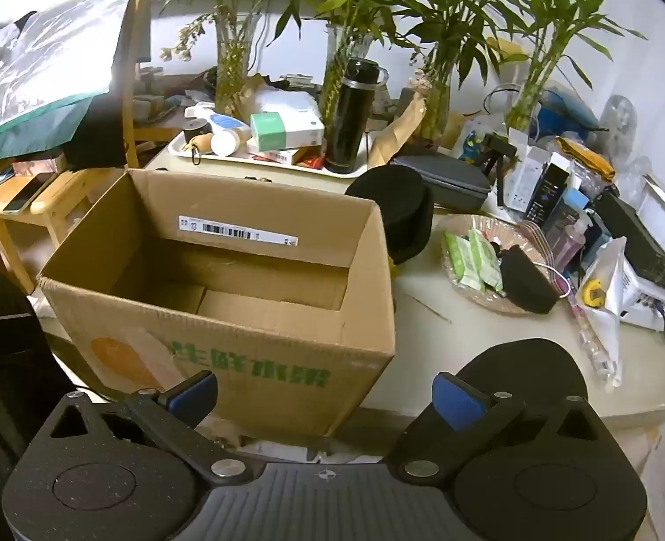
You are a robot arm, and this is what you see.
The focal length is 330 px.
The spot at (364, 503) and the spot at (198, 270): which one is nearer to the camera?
The spot at (364, 503).
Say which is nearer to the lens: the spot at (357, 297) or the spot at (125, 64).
The spot at (357, 297).
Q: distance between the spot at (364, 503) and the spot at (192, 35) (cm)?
About 65 centimetres.
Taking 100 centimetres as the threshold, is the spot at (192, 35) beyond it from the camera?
No.
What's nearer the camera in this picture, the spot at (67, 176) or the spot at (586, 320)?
The spot at (586, 320).
